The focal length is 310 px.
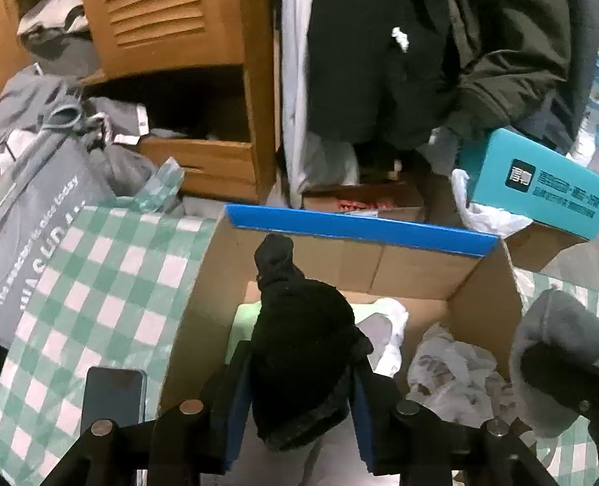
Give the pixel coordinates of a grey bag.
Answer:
(16,234)

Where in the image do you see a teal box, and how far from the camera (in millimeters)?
(545,184), 396 millimeters

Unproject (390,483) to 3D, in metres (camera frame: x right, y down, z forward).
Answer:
(0.051, 0.131, 0.124)

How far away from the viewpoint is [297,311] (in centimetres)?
10.8

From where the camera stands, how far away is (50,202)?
1.111 feet

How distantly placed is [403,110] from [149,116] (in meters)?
0.682

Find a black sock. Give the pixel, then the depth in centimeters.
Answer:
[296, 313], 10.7 centimeters

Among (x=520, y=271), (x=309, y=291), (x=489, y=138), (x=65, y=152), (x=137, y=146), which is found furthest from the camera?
(x=137, y=146)

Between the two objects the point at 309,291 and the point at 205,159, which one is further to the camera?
the point at 205,159

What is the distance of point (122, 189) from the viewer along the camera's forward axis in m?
0.647

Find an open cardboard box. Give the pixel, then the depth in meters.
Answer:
(361, 229), 0.229 meters

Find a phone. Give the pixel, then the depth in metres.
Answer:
(114, 398), 0.239 metres

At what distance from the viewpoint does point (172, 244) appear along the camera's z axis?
1.134ft

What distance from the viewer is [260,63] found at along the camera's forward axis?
1.864 feet

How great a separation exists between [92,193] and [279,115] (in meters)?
0.453

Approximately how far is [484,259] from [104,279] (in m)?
0.410

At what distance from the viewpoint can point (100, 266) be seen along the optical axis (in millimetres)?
329

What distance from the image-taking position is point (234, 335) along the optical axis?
0.262 m

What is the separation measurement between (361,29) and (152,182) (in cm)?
44.6

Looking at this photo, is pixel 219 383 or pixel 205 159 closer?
pixel 219 383

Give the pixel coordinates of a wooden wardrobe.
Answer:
(171, 9)

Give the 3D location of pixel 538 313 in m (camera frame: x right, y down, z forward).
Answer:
(0.097, 0.026, 0.094)

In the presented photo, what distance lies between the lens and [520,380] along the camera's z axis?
9.6 cm
